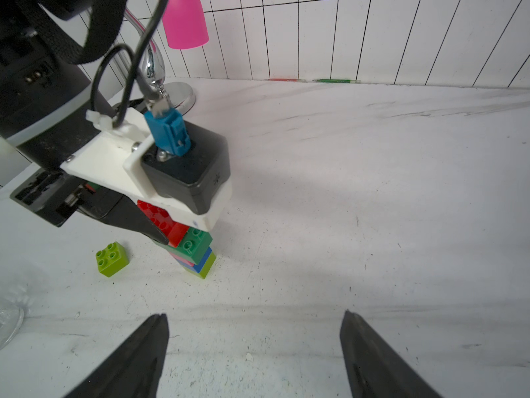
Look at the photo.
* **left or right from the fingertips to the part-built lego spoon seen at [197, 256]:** left
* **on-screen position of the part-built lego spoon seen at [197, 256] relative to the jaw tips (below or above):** above
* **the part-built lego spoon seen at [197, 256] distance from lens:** 24.2 cm
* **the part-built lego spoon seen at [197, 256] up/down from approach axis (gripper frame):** down 7.2 cm
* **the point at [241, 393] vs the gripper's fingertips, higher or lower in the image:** lower
